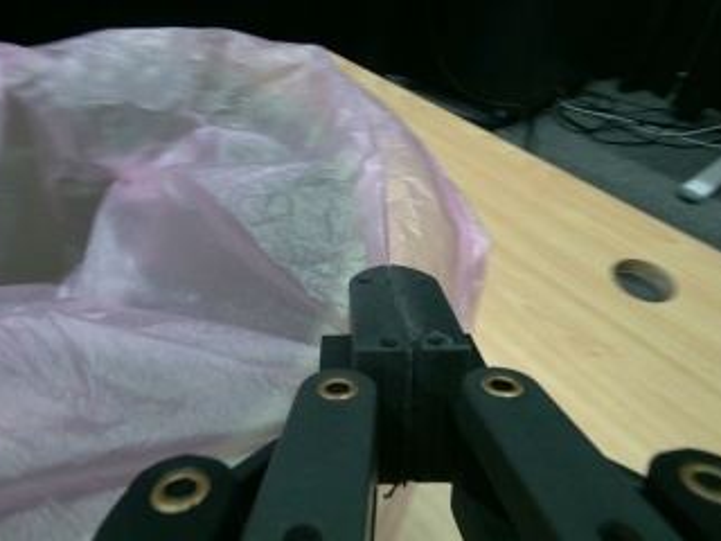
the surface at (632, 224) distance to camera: 46.1 centimetres.
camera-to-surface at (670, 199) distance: 155.9 centimetres.
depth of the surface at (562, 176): 51.1 centimetres.
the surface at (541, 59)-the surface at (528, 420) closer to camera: The surface at (528, 420).
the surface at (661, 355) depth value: 36.1 centimetres.
